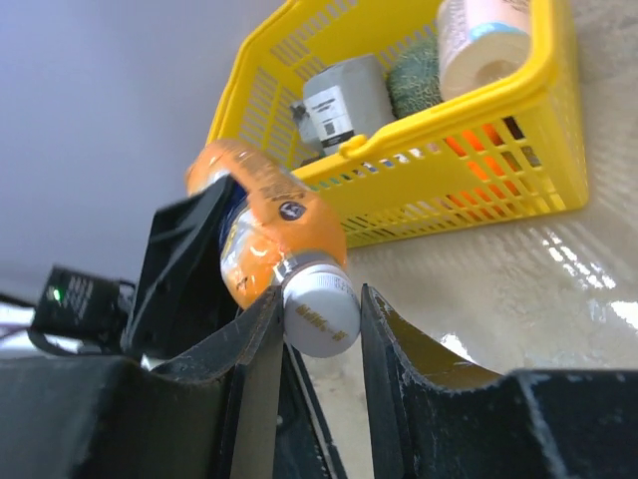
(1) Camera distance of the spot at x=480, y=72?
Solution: 378 mm
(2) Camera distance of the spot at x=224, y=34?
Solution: 589 mm
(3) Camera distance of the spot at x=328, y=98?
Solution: 489 mm
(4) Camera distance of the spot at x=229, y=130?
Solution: 579 mm
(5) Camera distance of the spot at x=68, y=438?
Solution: 30 mm
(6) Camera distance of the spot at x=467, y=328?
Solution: 449 mm
